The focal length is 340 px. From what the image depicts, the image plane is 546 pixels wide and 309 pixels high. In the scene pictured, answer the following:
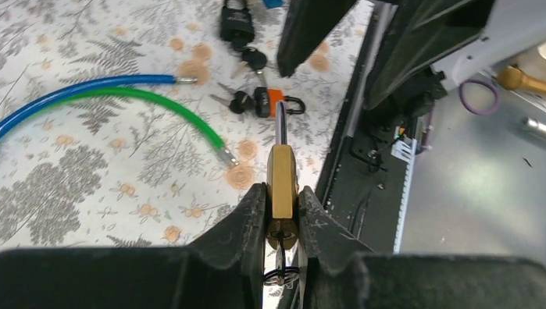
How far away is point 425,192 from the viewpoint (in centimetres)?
55.2

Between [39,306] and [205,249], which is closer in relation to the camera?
[39,306]

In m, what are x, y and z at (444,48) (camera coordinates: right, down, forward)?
(0.081, -0.050, 0.155)

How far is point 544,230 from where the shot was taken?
1.994ft

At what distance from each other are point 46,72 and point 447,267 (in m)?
0.525

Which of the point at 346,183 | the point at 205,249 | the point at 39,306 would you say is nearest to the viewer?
the point at 39,306

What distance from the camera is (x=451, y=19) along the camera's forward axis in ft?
0.505

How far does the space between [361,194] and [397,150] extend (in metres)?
0.115

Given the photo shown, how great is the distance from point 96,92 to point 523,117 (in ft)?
2.651

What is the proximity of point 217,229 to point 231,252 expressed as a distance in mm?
18

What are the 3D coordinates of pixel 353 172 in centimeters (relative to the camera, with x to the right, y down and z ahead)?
(12.6, 2.7, 52.2)

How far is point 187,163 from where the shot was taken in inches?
17.78

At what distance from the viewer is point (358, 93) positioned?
0.583 metres

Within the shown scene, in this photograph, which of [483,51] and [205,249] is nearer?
[205,249]

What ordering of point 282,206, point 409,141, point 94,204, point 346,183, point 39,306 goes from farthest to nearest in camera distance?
point 409,141, point 346,183, point 94,204, point 282,206, point 39,306

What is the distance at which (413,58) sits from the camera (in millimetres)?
148

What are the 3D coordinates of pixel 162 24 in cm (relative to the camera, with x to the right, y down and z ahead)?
(-17.0, -20.2, 52.3)

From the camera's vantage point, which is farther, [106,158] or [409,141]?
[409,141]

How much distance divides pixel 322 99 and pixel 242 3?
8.50 inches

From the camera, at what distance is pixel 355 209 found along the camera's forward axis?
0.500 meters

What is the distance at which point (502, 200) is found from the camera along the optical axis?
602 mm

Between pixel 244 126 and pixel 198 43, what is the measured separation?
0.155m

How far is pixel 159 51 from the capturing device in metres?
0.504
